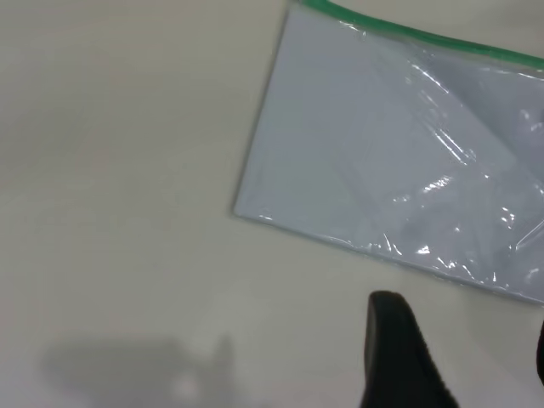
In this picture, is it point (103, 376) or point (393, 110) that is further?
point (393, 110)

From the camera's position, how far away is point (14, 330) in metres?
0.380

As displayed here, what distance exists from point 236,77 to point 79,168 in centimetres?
15.7

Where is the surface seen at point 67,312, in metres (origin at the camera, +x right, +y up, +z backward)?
(-0.156, -0.076, -0.390)

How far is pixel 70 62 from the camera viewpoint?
17.16 inches

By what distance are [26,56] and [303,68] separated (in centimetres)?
23.4

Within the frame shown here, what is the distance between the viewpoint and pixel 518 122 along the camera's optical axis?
481 mm

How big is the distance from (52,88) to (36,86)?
0.012 m

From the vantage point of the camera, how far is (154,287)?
0.408 meters

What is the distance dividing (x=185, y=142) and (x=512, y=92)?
302mm

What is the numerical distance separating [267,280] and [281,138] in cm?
12.6

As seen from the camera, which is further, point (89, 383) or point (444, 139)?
point (444, 139)

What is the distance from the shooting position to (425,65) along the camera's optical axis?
0.484m

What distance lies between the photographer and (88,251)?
40.4 centimetres

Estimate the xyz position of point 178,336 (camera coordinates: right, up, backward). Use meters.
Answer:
(-0.076, -0.097, -0.403)

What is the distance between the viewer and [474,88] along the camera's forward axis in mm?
484

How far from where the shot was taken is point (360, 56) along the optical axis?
0.486 meters

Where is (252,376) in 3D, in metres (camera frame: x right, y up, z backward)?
(-0.019, -0.130, -0.408)

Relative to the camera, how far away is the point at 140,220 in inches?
16.49

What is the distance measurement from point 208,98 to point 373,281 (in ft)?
0.705

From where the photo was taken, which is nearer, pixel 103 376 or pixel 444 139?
pixel 103 376
